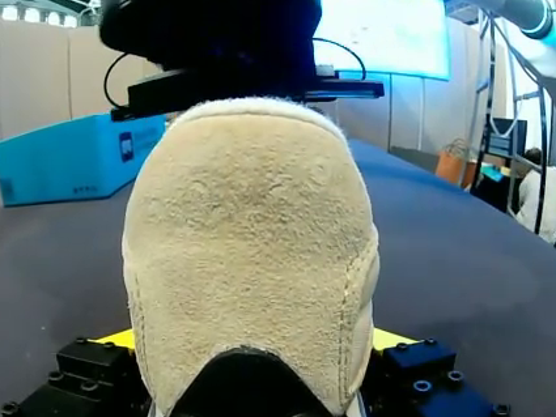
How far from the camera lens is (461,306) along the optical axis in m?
0.16

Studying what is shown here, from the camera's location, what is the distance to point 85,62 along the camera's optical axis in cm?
178.6

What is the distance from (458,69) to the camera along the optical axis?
170.2 cm

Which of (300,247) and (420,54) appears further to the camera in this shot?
(420,54)

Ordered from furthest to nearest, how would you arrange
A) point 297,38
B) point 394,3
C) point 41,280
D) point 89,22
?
point 89,22 > point 394,3 > point 41,280 > point 297,38

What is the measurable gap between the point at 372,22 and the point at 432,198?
1.81 metres

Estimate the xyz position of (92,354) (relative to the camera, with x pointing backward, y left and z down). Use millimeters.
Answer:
(-56, 51, 41)

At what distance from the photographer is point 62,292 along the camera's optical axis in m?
0.17

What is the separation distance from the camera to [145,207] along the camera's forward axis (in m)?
0.06

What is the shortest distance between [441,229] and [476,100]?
1.59m

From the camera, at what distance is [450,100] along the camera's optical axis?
1.78m

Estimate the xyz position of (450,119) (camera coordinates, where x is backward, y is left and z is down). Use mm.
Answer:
(-1827, -1392, -720)

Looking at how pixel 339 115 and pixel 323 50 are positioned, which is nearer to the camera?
pixel 323 50

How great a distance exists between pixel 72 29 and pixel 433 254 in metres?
2.85

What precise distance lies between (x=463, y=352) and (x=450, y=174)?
1755 millimetres

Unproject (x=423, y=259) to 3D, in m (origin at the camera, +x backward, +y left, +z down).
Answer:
(-0.228, -0.135, 0.045)

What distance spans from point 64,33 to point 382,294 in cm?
279.8

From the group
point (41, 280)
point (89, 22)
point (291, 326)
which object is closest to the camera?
point (291, 326)

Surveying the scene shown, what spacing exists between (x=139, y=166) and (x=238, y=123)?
0.55 m

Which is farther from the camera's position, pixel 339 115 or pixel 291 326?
pixel 339 115

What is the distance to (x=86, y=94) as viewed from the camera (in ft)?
6.26

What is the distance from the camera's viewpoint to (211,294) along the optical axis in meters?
0.06

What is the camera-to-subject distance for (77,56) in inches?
66.85
